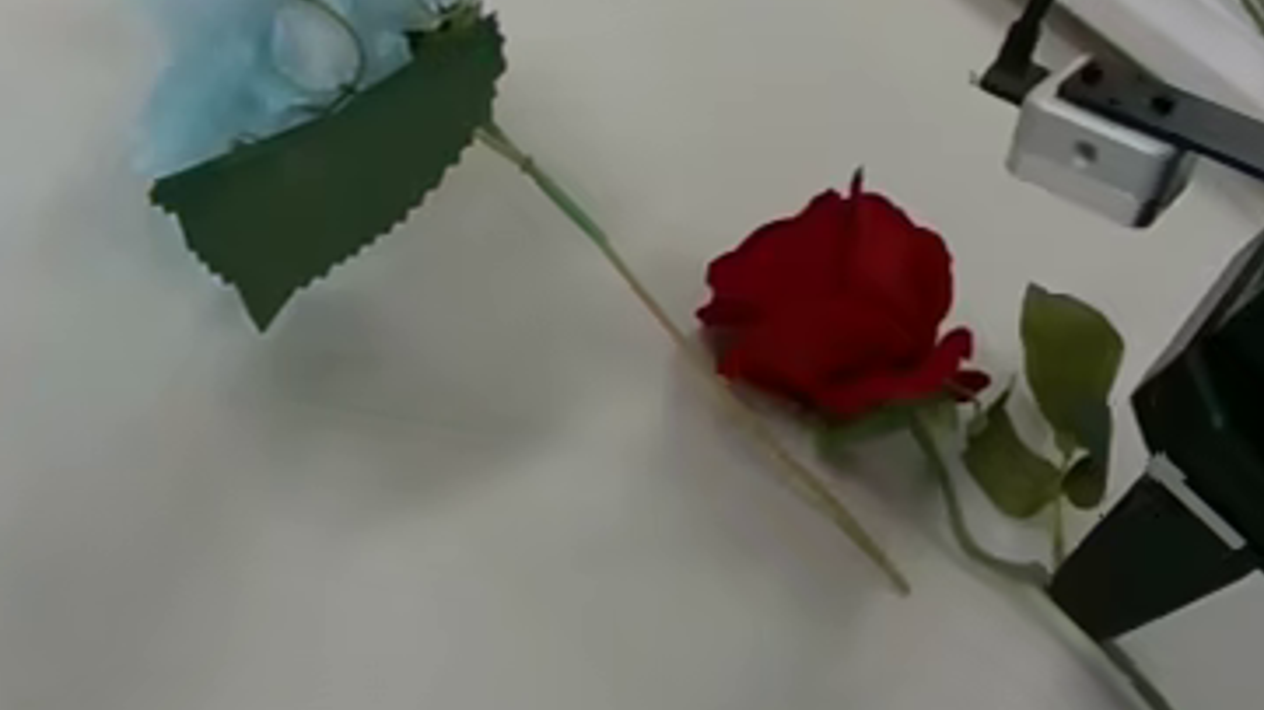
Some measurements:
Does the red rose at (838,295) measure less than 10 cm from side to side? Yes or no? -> Yes
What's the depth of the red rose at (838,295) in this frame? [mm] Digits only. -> 413
